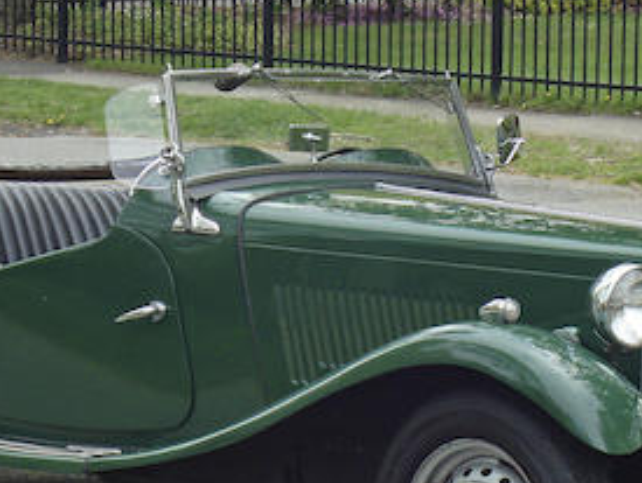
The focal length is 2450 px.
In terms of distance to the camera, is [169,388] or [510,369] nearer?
[510,369]

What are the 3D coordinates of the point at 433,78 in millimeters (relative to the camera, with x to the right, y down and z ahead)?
(369, -537, 8055)

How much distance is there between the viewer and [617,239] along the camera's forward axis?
655 cm

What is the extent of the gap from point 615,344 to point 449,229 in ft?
2.03

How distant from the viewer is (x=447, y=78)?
8.08m

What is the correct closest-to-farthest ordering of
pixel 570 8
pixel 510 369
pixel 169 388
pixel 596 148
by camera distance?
pixel 510 369
pixel 169 388
pixel 596 148
pixel 570 8

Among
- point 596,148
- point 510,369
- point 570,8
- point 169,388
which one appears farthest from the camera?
point 570,8

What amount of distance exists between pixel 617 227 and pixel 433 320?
57cm

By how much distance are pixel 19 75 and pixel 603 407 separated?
17598 millimetres

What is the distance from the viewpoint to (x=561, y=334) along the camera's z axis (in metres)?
6.44

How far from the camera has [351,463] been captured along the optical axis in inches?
276

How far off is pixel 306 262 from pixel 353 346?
283mm

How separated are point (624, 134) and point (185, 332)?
1248 centimetres

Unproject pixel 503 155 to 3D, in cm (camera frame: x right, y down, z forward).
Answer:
(59, -28, 791)

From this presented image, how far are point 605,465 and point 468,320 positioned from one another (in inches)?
24.5

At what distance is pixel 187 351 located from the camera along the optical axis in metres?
7.23

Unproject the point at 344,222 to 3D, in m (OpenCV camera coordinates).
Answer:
(0.07, -0.05, 6.97)

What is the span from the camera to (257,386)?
7.10m

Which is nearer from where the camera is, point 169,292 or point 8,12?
point 169,292

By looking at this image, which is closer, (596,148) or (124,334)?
(124,334)

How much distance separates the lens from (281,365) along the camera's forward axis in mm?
7060

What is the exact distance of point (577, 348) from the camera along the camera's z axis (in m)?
6.29

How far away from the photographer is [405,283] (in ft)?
22.3
